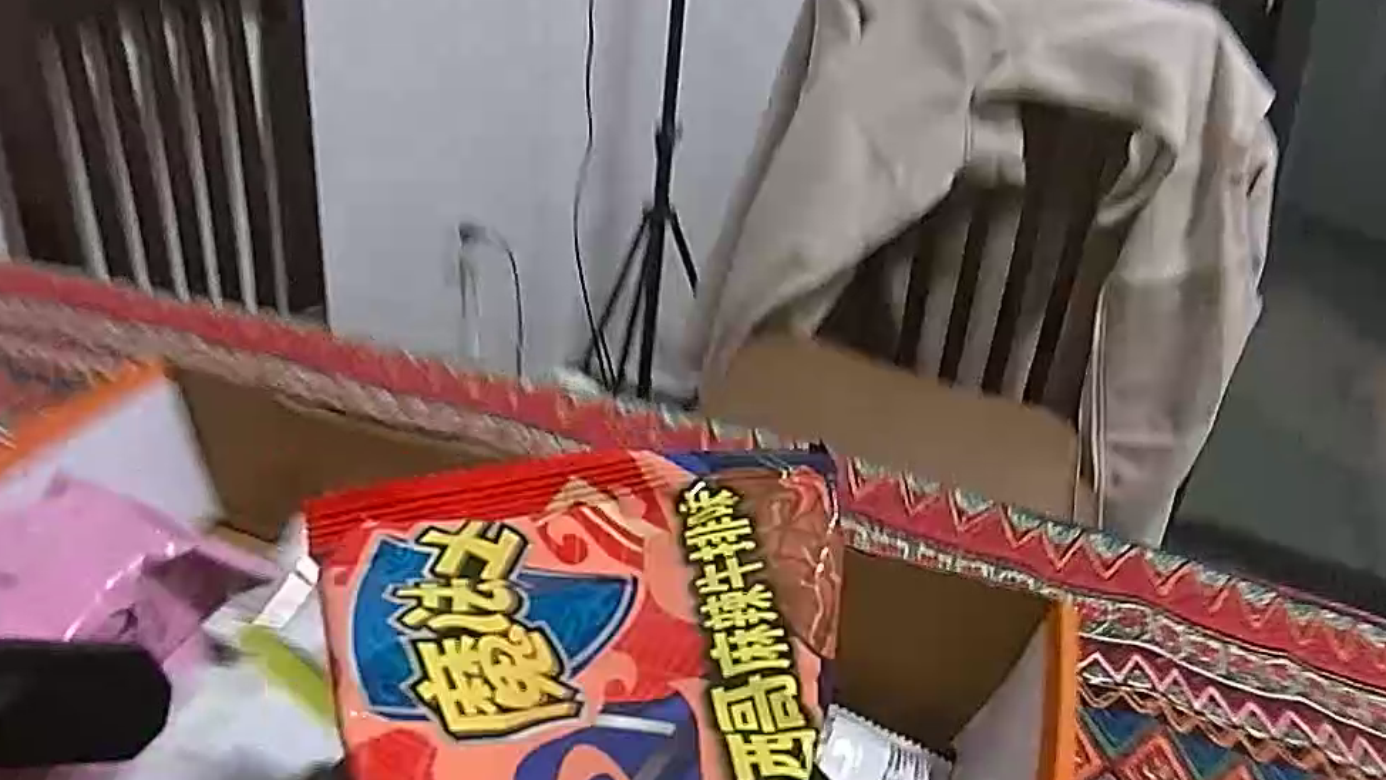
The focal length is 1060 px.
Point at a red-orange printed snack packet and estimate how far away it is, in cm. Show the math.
Pixel: (585, 656)
Edges: (351, 773), (817, 749)
Apparent size = √((817 - 351)² + (773 - 749)²) = 467 px
True size ≈ 5.5 cm
Distance = focal length × true size / apparent size = 1060 × 5.5 / 467 = 12.5 cm
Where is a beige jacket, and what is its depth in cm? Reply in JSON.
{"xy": [910, 66], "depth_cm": 91.6}
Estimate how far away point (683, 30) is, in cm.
148.8
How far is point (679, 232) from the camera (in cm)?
168.1
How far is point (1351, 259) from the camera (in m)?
1.568
